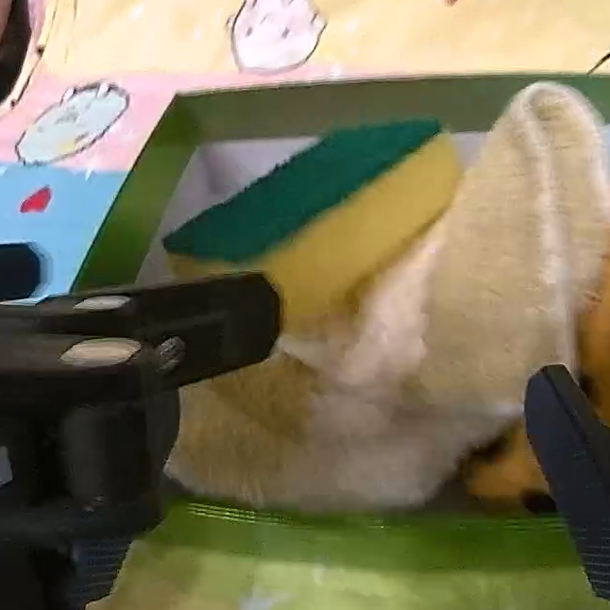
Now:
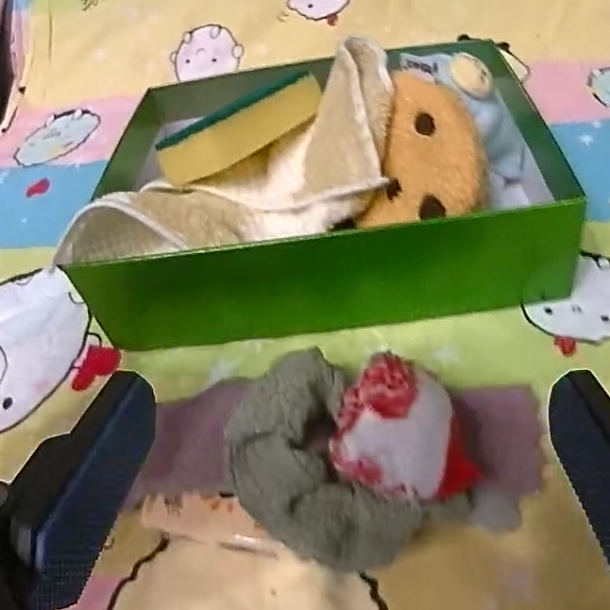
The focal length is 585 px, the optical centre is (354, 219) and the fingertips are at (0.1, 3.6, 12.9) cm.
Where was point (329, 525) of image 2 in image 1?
out of view
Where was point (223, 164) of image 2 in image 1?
[295, 307]
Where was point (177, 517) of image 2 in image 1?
out of view
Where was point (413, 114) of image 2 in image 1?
out of view
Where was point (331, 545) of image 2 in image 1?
out of view
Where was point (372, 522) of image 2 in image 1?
out of view
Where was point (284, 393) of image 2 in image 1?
out of view
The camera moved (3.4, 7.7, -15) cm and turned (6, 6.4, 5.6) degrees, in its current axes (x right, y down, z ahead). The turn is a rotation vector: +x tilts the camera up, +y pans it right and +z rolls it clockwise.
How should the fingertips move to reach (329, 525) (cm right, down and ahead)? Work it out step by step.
Match in image 1: out of view, so can't triangulate
Depth by eye ≈ 19.4 cm
Right of the camera ≈ -0.9 cm
Down from the camera ≈ 11.3 cm
Offset = (right, down, depth) - fingertips = (-0.9, 11.3, 19.4) - (0.1, 3.6, 12.9) = (-1.0, 7.7, 6.5) cm
Between the fingers? no
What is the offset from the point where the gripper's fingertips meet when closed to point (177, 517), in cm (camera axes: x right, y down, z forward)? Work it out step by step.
Match in image 1: out of view, so can't triangulate
Depth by eye ≈ 21.6 cm
Right of the camera ≈ -7.5 cm
Down from the camera ≈ 12.6 cm
Offset = (right, down, depth) - fingertips = (-7.5, 12.6, 21.6) - (0.1, 3.6, 12.9) = (-7.6, 9.0, 8.7) cm
Between the fingers? no
